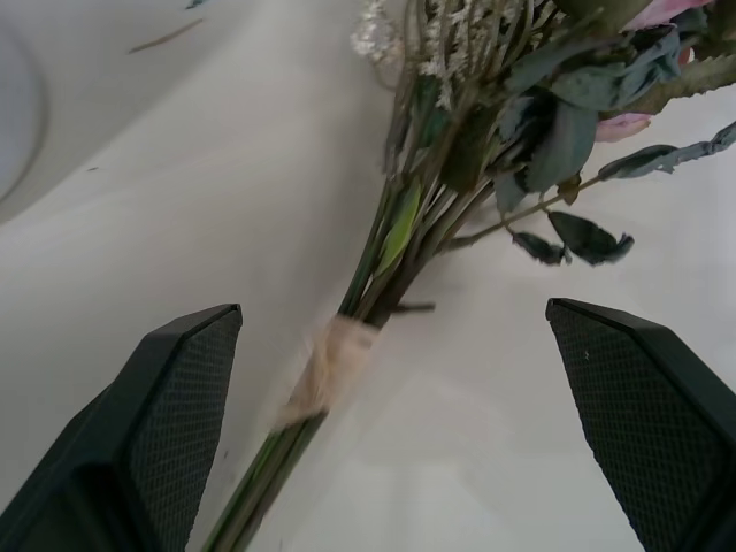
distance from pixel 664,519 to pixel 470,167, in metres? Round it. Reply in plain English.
Somewhere around 0.09 metres.
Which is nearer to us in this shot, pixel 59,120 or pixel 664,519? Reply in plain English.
Pixel 664,519, I think.
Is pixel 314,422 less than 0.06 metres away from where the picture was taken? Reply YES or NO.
NO
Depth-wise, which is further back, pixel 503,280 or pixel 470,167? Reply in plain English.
Pixel 503,280 is further.
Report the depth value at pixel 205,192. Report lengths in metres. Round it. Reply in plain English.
I'd say 0.16 metres.
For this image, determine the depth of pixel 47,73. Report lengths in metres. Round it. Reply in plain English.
About 0.17 metres from the camera.
